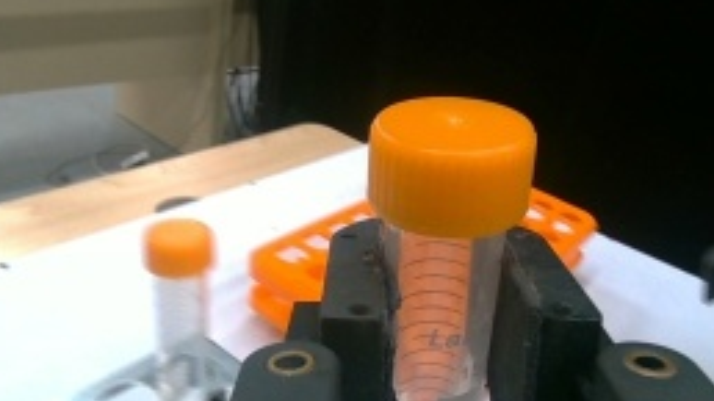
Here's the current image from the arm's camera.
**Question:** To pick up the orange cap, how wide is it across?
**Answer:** 23 millimetres.

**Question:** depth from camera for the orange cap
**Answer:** 78 millimetres.

